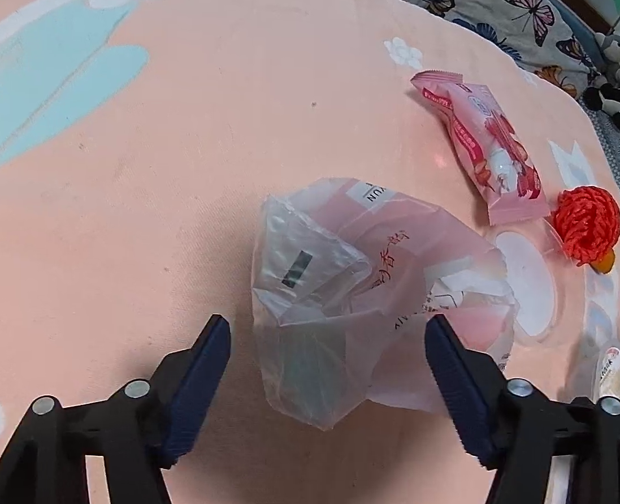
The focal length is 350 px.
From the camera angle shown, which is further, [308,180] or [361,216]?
[308,180]

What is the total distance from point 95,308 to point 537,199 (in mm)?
265

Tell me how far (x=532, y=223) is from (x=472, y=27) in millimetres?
865

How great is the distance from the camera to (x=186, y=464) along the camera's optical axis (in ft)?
0.375

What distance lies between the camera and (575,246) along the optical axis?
0.628 ft

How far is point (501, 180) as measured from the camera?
181mm

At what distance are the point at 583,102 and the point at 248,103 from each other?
1290 millimetres

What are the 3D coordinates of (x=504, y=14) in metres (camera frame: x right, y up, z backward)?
(0.556, 0.673, -0.708)

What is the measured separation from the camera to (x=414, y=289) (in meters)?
0.110

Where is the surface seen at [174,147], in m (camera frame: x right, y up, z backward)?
(-0.070, 0.052, -0.164)

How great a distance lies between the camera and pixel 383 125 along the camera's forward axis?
21.1cm

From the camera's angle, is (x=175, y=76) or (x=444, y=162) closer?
(x=175, y=76)

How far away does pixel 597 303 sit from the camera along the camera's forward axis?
0.741 ft

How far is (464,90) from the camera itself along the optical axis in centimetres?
20.3

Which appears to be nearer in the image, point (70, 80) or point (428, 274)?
point (428, 274)

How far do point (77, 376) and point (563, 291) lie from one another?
305 mm

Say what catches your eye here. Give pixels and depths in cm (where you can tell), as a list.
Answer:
- peach blanket [157, 163]: 15.8 cm
- crumpled clear-and-pink plastic bag [355, 293]

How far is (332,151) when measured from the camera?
0.190m
